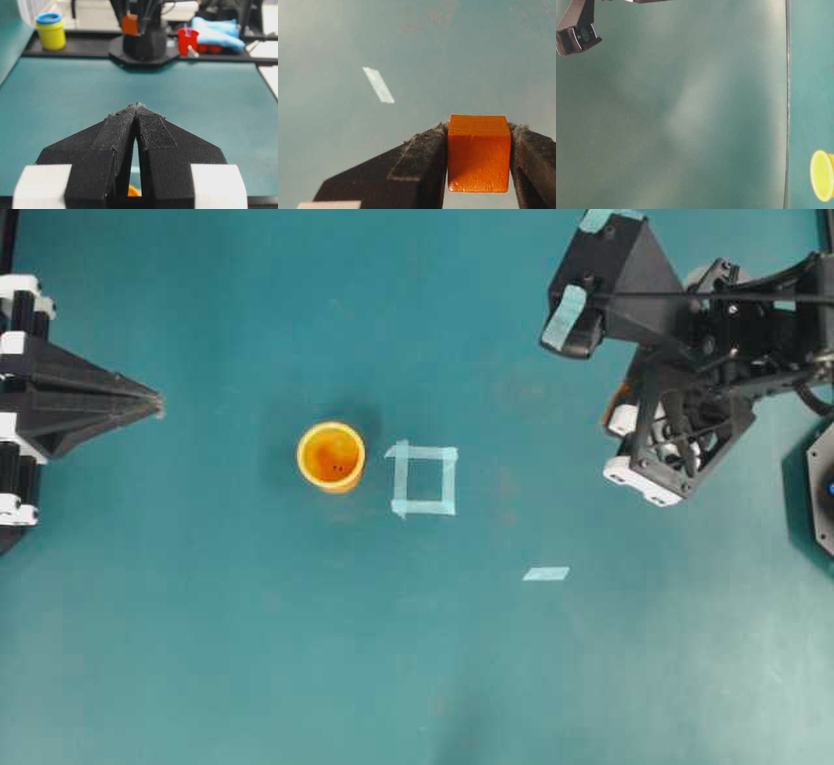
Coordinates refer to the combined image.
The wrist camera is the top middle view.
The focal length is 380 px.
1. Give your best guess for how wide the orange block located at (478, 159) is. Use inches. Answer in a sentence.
The orange block located at (478, 159) measures 0.8 inches across.
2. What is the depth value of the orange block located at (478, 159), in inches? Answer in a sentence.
The orange block located at (478, 159) sits 5.1 inches from the camera.
